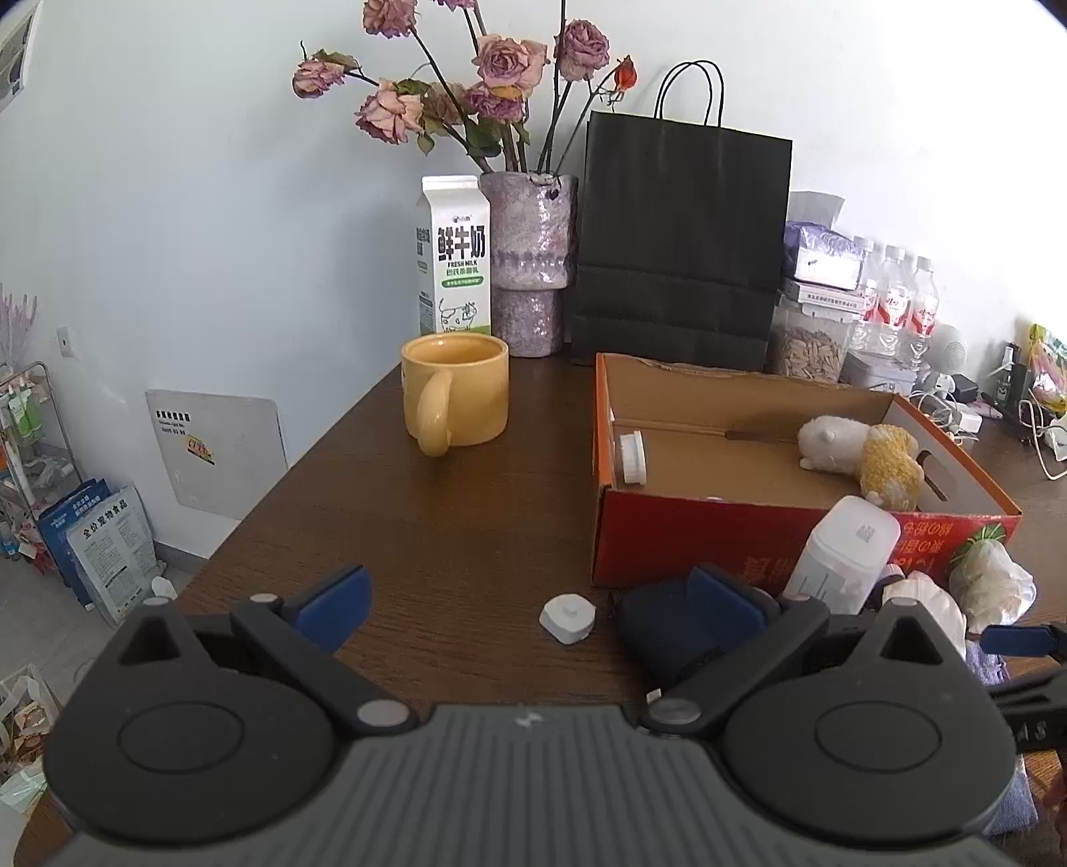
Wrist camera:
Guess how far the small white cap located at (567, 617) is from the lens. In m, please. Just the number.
0.251
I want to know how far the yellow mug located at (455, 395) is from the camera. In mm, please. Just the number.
397
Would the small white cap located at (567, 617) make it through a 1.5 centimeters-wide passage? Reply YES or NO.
NO
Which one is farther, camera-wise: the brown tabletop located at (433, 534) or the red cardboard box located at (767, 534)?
brown tabletop
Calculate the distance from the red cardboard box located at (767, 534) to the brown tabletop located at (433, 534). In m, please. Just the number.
0.207
